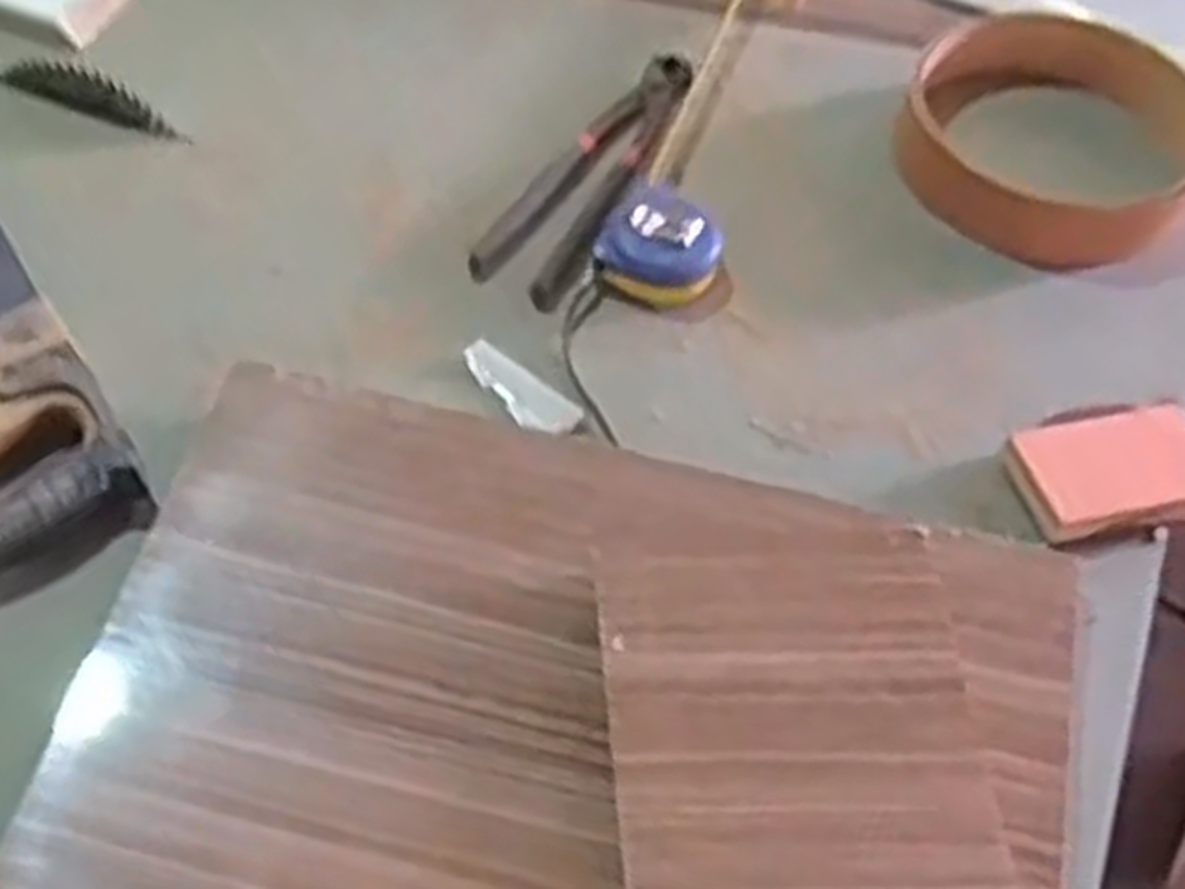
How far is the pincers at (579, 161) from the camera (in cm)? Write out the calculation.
Opposite edges: (672, 54), (483, 283)
Physical size ≈ 18.0 cm
Apparent size = √((672 − 483)² + (283 − 54)²) = 297 px
Focal length ≈ 1460 px
Distance = focal length × physical size / apparent size = 1460 × 18.0 / 297 = 88.5 cm
